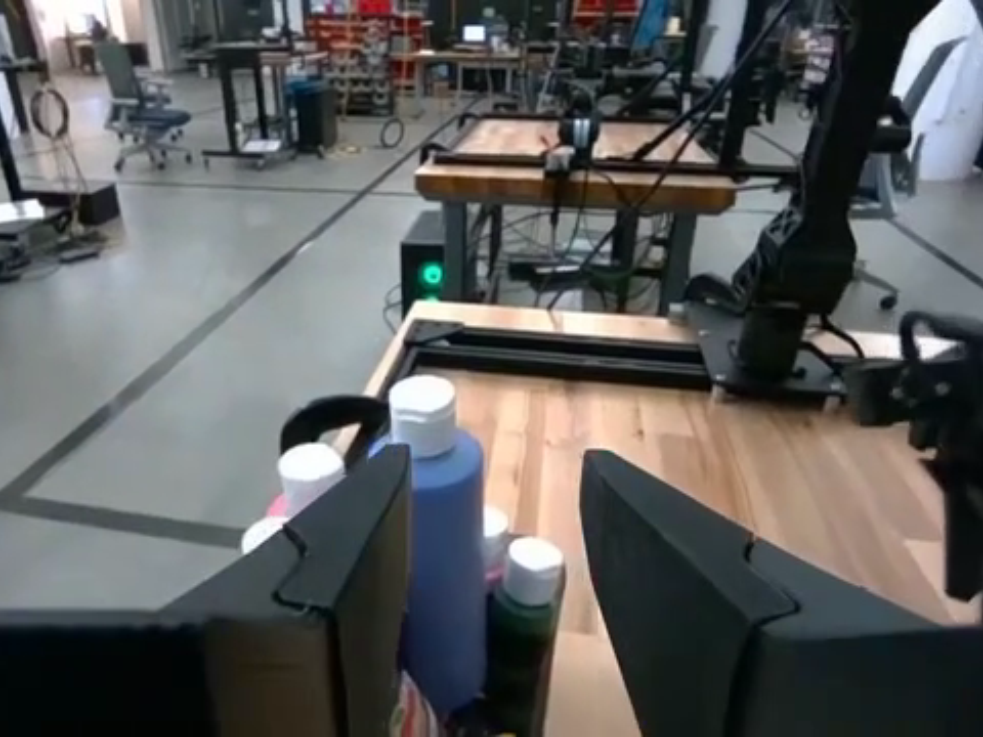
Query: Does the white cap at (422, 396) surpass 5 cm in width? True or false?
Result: False.
